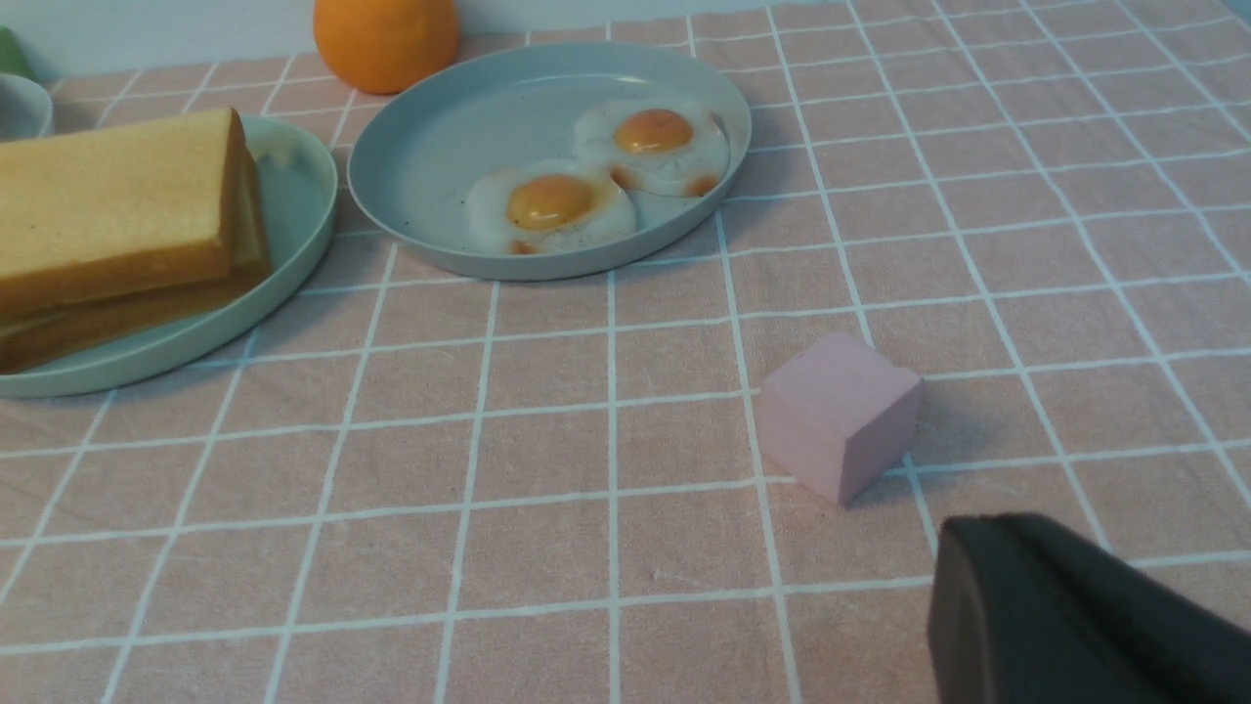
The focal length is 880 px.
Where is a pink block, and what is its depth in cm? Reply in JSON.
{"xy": [838, 415], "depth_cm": 25.7}
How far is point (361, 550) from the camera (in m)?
0.281
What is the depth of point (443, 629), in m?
0.259
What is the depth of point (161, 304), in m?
0.357
